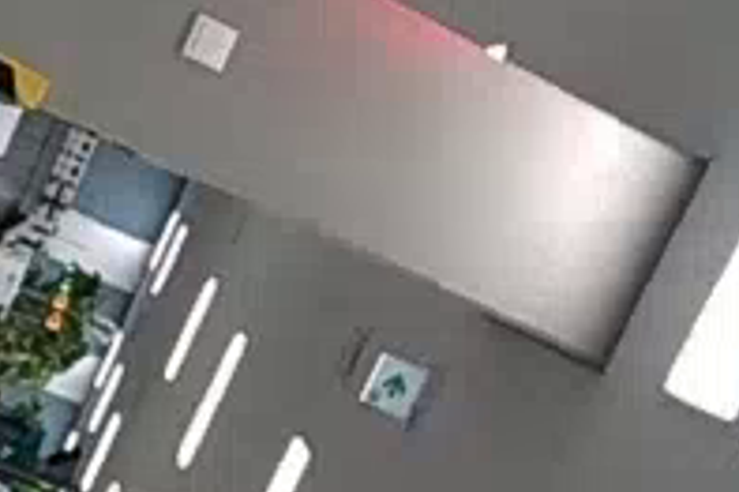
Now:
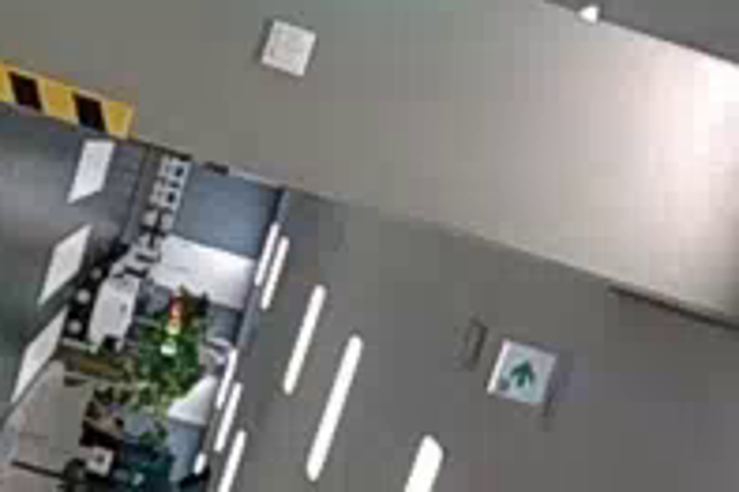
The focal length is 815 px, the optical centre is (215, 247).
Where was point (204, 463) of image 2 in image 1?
[75, 442]
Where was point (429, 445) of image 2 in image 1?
[298, 445]
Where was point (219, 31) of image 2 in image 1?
[144, 16]
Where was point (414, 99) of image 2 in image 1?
[325, 110]
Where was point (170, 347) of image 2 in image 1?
[55, 322]
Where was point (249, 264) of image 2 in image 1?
[145, 248]
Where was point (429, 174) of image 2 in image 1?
[330, 185]
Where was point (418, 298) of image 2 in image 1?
[305, 302]
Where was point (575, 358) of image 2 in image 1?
[446, 375]
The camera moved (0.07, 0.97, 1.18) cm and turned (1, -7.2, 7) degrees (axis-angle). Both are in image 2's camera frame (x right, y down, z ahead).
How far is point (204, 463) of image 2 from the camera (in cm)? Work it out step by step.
In image 1: (75, 442)
Lens distortion: small
Without the rotation = (75, 442) rotated by (-1, 7.2, -7) degrees = (203, 464)
Disparity in x = 203 - 204 = -1 px, too small to triangulate
Depth by eye ~ 756.4 cm
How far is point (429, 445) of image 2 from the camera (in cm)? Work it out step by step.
In image 1: (298, 445)
Lens distortion: small
Without the rotation = (298, 445) rotated by (-1, 7.2, -7) degrees = (429, 447)
Disparity in y = 447 - 445 = 2 px, too small to triangulate
Depth by eye ~ 421.9 cm
